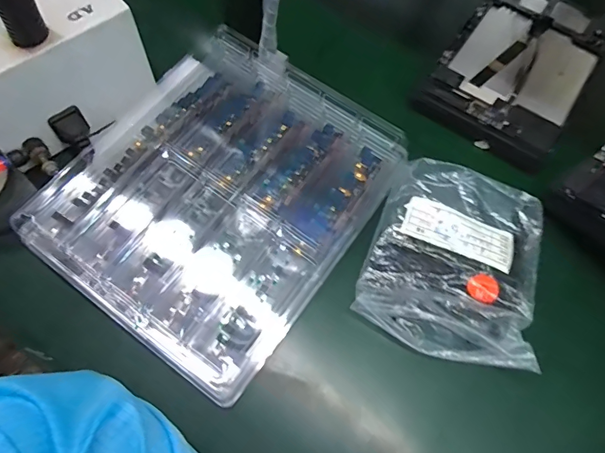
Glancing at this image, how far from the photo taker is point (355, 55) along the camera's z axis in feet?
3.015

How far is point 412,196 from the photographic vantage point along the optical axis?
37.5 cm

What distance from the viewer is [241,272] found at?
318 millimetres

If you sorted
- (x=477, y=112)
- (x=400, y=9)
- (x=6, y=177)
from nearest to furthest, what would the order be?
(x=6, y=177)
(x=477, y=112)
(x=400, y=9)

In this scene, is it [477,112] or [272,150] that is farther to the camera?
[477,112]

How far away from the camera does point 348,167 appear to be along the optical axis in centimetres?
37.3

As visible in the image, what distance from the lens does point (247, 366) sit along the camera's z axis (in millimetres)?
300

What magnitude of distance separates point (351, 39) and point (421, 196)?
0.652m

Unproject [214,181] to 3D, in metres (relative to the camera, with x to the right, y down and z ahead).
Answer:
(-0.078, -0.039, 0.352)

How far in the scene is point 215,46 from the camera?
0.400 metres

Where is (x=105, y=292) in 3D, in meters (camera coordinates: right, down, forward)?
(-0.149, 0.050, 0.295)

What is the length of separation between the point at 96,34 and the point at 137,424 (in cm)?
30.0

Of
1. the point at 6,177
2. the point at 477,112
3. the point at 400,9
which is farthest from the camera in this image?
the point at 400,9

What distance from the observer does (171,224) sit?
328 millimetres

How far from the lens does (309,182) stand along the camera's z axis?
14.35 inches

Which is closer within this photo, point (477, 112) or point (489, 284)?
point (489, 284)

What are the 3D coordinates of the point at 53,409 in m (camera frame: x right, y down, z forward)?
(-0.149, 0.110, 0.230)

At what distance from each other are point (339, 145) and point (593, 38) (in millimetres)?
336

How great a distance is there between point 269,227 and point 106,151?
0.526 ft

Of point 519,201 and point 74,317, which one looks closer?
point 519,201

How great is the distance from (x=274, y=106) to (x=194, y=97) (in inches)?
3.03

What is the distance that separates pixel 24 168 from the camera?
13.96 inches

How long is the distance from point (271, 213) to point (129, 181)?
12.4cm
